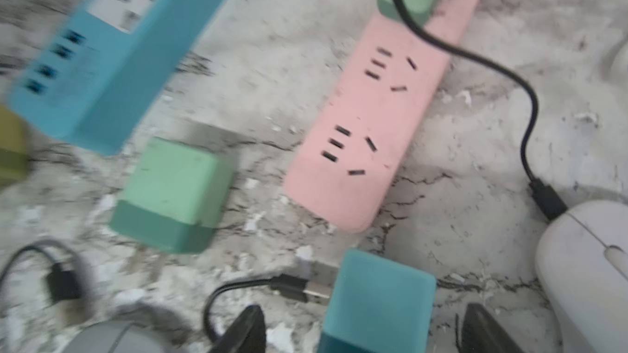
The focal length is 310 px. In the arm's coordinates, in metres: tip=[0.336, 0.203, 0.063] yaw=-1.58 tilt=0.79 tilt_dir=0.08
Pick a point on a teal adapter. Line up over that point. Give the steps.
Teal adapter: pixel (374, 319)
Spot straight below the gripper: (362, 310)
Gap right in the image ≈ 0.005 m
Gap up in the image ≈ -0.003 m
Image right, in the arm's axes = (cos(yaw), sin(yaw)) = (cos(-1.58), sin(-1.58)) = (-0.009, -1.000)
Image up, in the arm's axes = (-sin(yaw), cos(yaw)) = (1.000, -0.009)
Move = gap right × image right + gap up × image up = 0.005 × (-0.009, -1.000) + (-0.003) × (1.000, -0.009) = (-0.003, -0.005) m
Goal = tip + move = (0.336, 0.203) + (-0.003, -0.005) = (0.333, 0.198) m
Length of the move = √((-0.003)² + (-0.005)²) = 0.006 m
Already lined up (within 0.02 m)? 0.006 < 0.02, so yes
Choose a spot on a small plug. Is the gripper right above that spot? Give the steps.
Small plug: pixel (548, 201)
Spot straight below the gripper: (362, 310)
Gap right in the image ≈ 0.087 m
Gap up in the image ≈ 0.043 m
Image right, in the arm's axes = (cos(yaw), sin(yaw)) = (cos(-1.58), sin(-1.58)) = (-0.009, -1.000)
Image up, in the arm's axes = (-sin(yaw), cos(yaw)) = (1.000, -0.009)
Move = gap right × image right + gap up × image up = 0.087 × (-0.009, -1.000) + 0.043 × (1.000, -0.009) = (0.042, -0.087) m
Goal = tip + move = (0.336, 0.203) + (0.042, -0.087) = (0.378, 0.116) m
Length of the move = √(0.042² + (-0.087)²) = 0.097 m
Lined up (within 0.02 m)? 0.097 ≥ 0.02, so no
